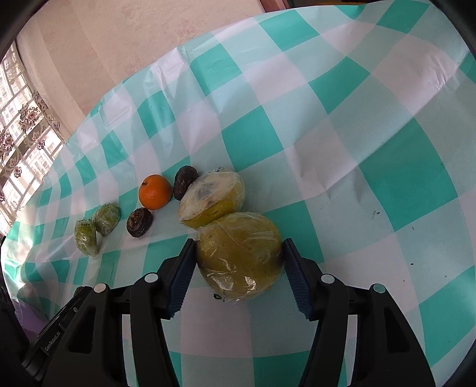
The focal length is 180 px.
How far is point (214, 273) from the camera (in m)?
0.098
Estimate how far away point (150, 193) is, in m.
0.202
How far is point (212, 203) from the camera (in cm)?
13.6
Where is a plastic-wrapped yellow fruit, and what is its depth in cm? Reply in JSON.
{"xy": [238, 257], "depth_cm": 9.7}
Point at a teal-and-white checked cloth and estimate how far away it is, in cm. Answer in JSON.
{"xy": [342, 114], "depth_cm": 11.9}
